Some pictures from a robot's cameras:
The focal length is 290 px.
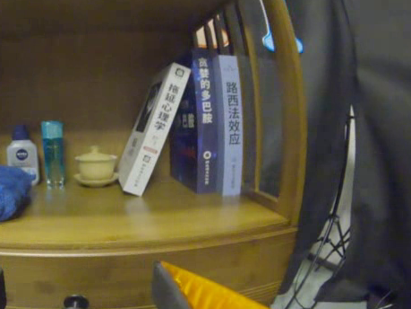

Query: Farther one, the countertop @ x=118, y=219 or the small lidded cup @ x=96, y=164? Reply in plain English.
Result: Farther: the small lidded cup
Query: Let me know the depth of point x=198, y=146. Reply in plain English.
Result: Point x=198, y=146 sits about 491 mm away.
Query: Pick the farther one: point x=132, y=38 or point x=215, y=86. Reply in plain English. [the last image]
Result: It would be point x=132, y=38.
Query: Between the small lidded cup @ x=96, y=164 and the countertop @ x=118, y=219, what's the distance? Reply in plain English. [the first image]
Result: 185 mm
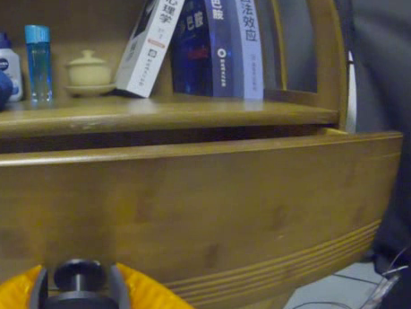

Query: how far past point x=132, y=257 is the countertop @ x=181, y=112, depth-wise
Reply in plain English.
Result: It's 67 mm deeper.
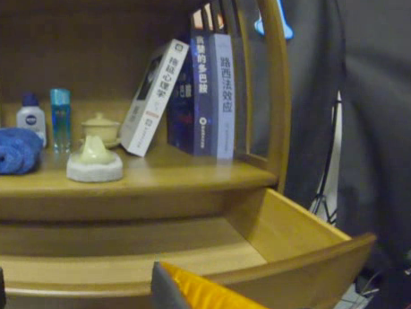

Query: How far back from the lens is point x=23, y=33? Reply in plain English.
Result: Maybe 529 mm.
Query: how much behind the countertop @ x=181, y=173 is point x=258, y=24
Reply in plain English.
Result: Something like 420 mm.
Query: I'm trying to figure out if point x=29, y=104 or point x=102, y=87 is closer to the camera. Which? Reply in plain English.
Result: Closer: point x=29, y=104
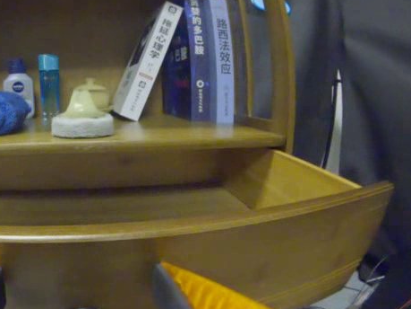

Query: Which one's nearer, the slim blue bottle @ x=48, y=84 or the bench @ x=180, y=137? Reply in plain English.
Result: The bench, it seems.
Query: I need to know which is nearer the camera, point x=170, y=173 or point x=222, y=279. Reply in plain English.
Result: Should be point x=222, y=279.
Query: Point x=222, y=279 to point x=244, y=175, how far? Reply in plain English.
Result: I get 294 mm.
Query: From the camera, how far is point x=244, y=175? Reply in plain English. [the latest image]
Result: Close to 452 mm.
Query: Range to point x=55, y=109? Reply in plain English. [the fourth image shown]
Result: Around 499 mm.
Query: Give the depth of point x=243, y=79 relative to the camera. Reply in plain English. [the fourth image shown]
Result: 474 mm from the camera.
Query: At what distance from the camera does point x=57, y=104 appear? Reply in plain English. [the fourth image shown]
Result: 502 mm from the camera.
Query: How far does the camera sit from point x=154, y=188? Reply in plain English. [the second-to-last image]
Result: I'd say 352 mm.
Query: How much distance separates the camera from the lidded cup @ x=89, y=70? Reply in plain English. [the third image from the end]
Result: Around 398 mm.
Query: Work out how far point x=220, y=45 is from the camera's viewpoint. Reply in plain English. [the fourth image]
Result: Roughly 476 mm.
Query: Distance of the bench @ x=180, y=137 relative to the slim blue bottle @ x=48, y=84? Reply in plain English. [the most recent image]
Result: My estimate is 309 mm.
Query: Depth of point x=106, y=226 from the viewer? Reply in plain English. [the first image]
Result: About 321 mm.
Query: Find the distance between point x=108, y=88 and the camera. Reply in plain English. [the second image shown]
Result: Looks like 426 mm.
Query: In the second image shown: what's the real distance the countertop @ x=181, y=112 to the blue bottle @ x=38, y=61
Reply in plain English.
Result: It comes to 314 mm.
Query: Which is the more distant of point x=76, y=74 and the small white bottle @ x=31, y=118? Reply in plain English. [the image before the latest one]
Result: It would be point x=76, y=74.
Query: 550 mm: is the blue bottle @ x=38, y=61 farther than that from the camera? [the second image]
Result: no
